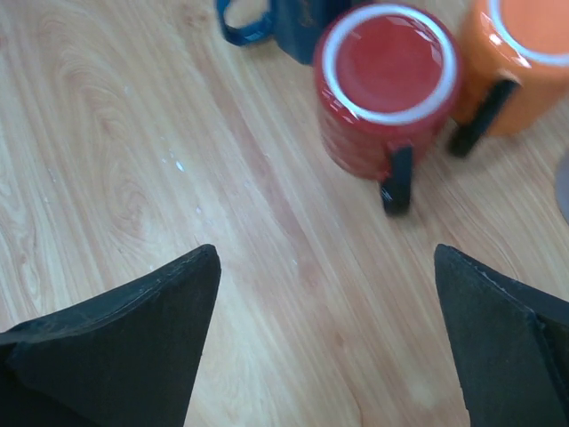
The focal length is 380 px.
Can you tell me which way the gripper should slide sideways to avoid the blue mug? Answer: right
Without touching the camera, which way should the handle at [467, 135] be moved sideways so that it's centred horizontally in the frame? Answer: left
relative to the blue mug, is the handle down or up in the photo Answer: down
